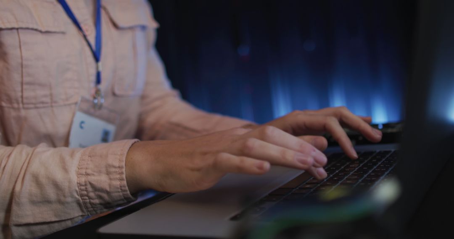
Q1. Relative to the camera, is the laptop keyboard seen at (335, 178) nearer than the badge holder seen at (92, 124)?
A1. Yes

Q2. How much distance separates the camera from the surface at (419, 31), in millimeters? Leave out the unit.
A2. 465

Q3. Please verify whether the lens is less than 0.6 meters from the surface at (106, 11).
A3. No

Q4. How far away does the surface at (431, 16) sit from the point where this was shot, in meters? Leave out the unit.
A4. 0.487

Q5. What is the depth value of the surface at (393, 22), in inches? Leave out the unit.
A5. 49.1

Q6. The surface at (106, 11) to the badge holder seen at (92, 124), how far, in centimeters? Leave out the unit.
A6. 16.1

